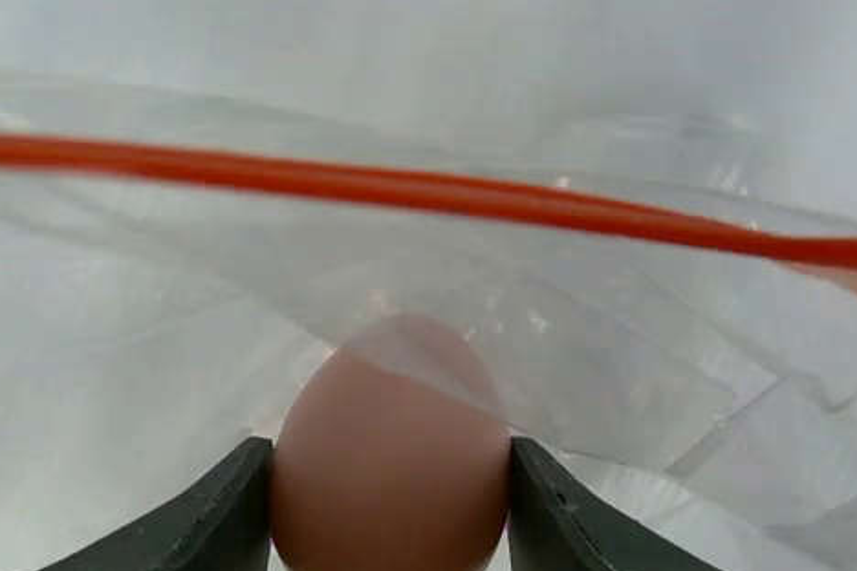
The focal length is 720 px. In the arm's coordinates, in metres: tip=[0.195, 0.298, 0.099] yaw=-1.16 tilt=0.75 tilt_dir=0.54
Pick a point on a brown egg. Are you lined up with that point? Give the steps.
Brown egg: pixel (387, 504)
Where the gripper would land if lowered vertically: (392, 450)
Error right in the picture ≈ 0.003 m
Error up in the picture ≈ 0.000 m
Picture right, in the arm's axes = (cos(yaw), sin(yaw)) = (cos(-1.16), sin(-1.16)) = (0.399, -0.917)
Picture up, in the arm's axes = (-sin(yaw), cos(yaw)) = (0.917, 0.399)
Move = error right · picture right + error up · picture up = 0.003 · (0.399, -0.917) + 0.000 · (0.917, 0.399) = (0.001, -0.003) m
New position = tip + move = (0.195, 0.298) + (0.001, -0.003) = (0.196, 0.295) m
Distance to move = √(0.001² + (-0.003)²) = 0.003 m
Lined up (within 0.02 m)? 0.003 < 0.02, so yes
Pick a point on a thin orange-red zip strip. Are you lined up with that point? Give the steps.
Thin orange-red zip strip: pixel (343, 183)
Where the gripper would land if lowered vertically: (392, 450)
Error right in the picture ≈ -0.025 m
Error up in the picture ≈ 0.062 m
Picture right, in the arm's axes = (cos(yaw), sin(yaw)) = (cos(-1.16), sin(-1.16)) = (0.399, -0.917)
Picture up, in the arm's axes = (-sin(yaw), cos(yaw)) = (0.917, 0.399)
Move = error right · picture right + error up · picture up = -0.025 · (0.399, -0.917) + 0.062 · (0.917, 0.399) = (0.047, 0.048) m
New position = tip + move = (0.195, 0.298) + (0.047, 0.048) = (0.242, 0.346) m
Distance to move = √(0.047² + 0.048²) = 0.067 m
Lined up (within 0.02 m)? 0.067 ≥ 0.02, so no
